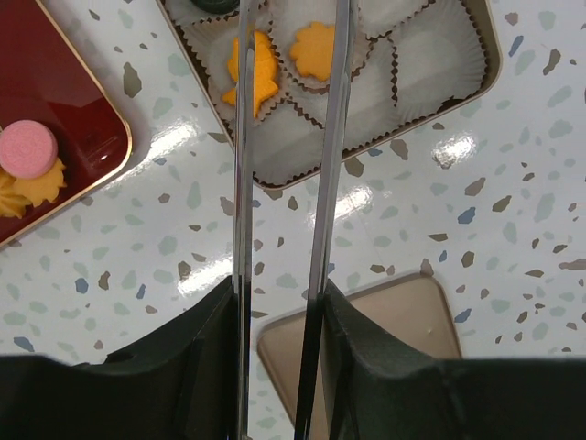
If the camera pans right, will the red tray at pixel (64, 100) drift toward the middle of the frame? Answer: no
If the tin at pixel (493, 64) were dragged vertically to the bottom of the photo, would the bottom-right quarter contain it? Answer: yes
